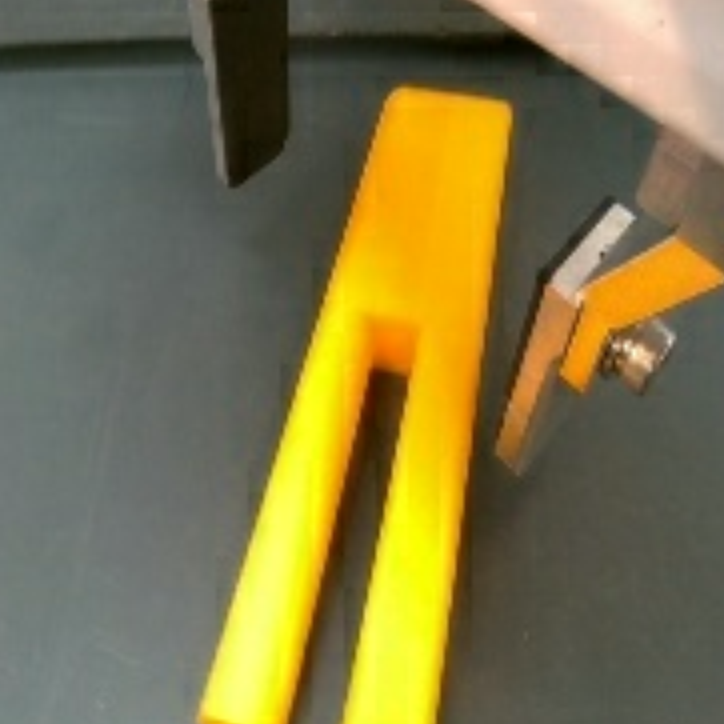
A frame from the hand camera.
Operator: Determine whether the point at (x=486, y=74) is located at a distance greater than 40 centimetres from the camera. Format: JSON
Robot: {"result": false}
